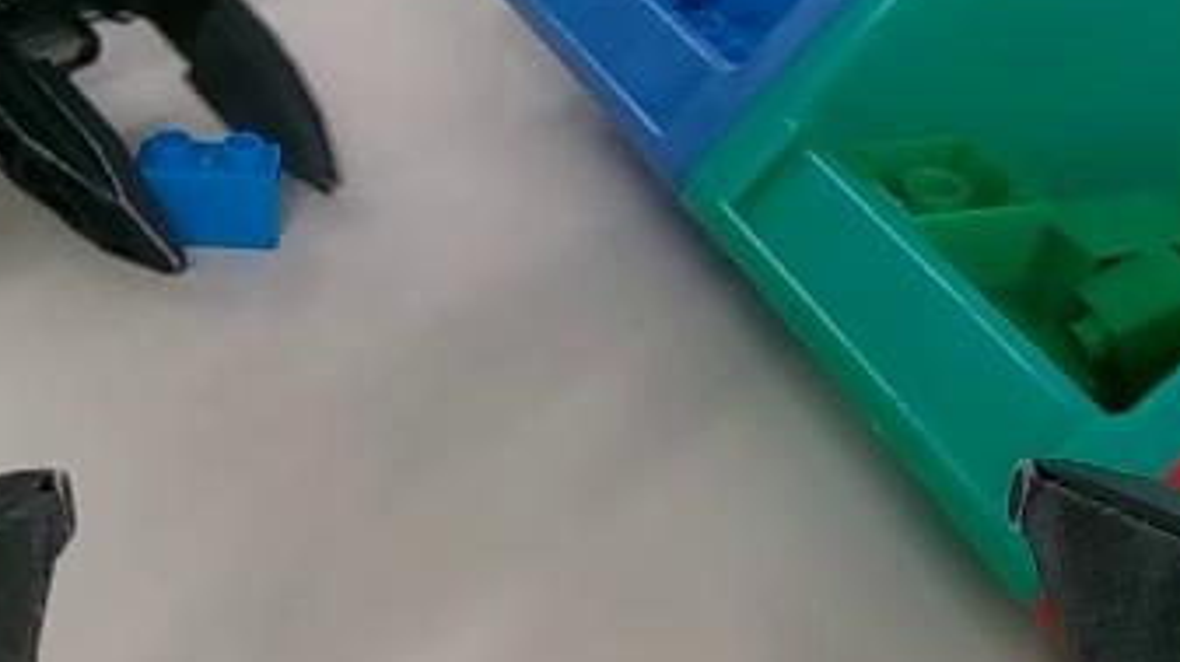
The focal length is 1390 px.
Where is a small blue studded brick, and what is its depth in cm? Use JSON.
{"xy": [218, 194], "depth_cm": 30.0}
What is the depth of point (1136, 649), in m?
0.087
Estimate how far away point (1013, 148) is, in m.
0.300
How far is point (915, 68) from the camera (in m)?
0.276
